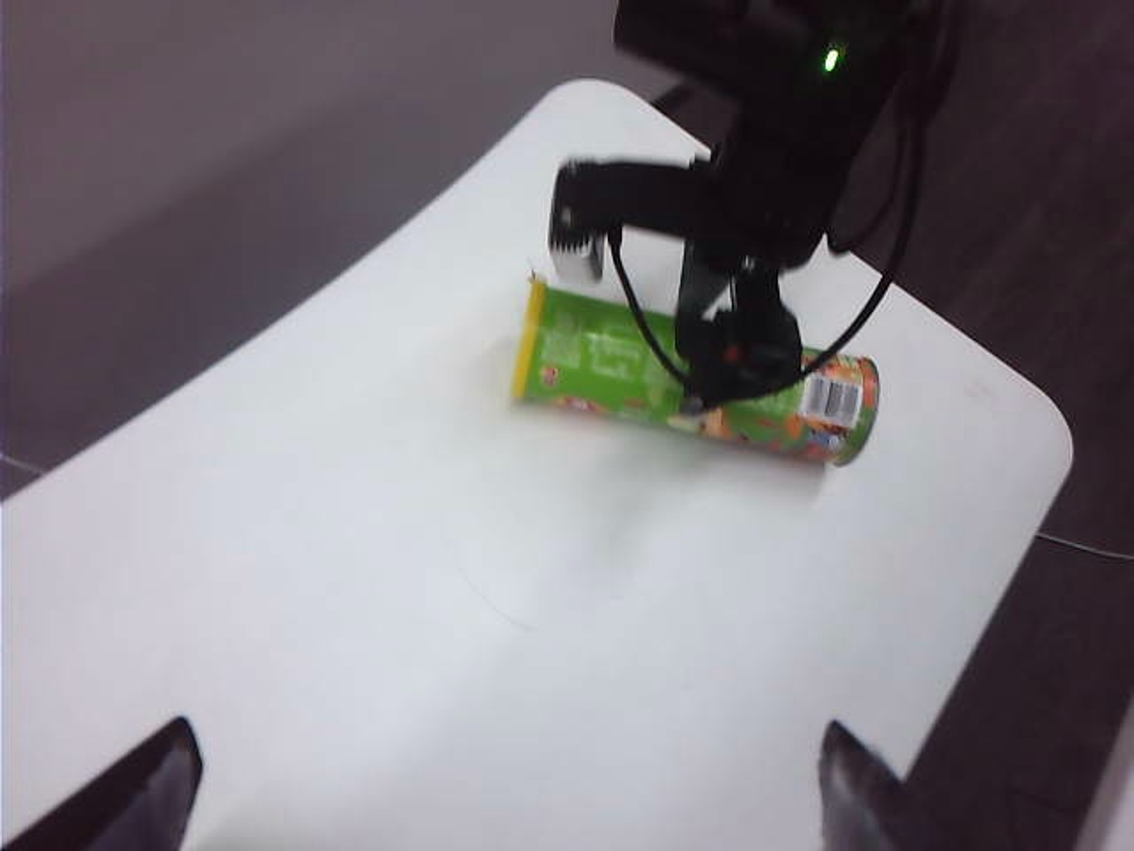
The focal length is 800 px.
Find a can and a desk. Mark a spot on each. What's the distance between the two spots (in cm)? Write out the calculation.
Can: at (621, 355), depth ≈ 44.7 cm
Desk: at (357, 587), depth ≈ 42.7 cm
Difference in the image plane ≈ 18.8 cm
Depth difference = 44.7 - 42.7 = 2.0 cm
Total distance = sqrt(difference in the image plane^2 + depth difference^2) = sqrt(18.8^2 + 2.0^2) = 18.9 cm
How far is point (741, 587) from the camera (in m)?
0.46
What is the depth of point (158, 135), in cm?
75.6
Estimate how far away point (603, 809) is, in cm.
39.5
